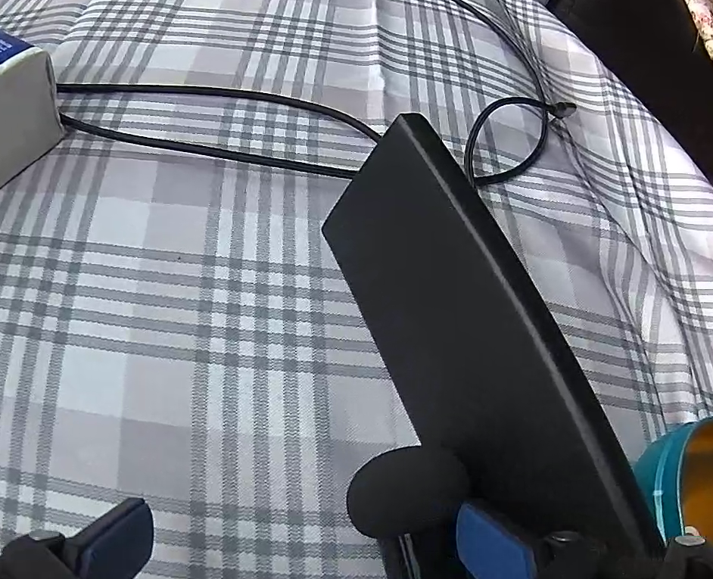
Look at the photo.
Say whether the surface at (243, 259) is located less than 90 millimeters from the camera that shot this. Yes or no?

no

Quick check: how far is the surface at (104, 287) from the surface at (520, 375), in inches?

I'd say 6.1 inches.

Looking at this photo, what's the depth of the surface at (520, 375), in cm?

Its depth is about 15.8 centimeters.

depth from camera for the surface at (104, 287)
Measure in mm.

Looks like 204 millimeters.

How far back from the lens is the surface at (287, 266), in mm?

It's roughly 226 millimeters from the lens.

